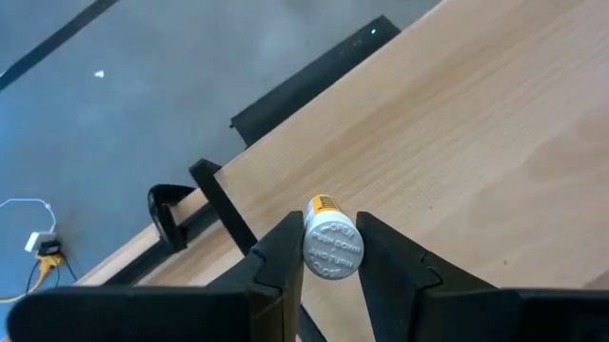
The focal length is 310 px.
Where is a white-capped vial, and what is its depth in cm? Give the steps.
Position in the image: (333, 246)
Edge pixels: (304, 235), (361, 240)
Apparent span = √((361 - 304)² + (240 - 235)²) = 57 px
Physical span ≈ 1.7 cm
Distance = focal length × physical span / apparent span = 310 × 1.7 / 57 = 9.2 cm
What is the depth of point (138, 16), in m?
1.360
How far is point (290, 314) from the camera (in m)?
0.071
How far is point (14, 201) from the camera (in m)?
1.299
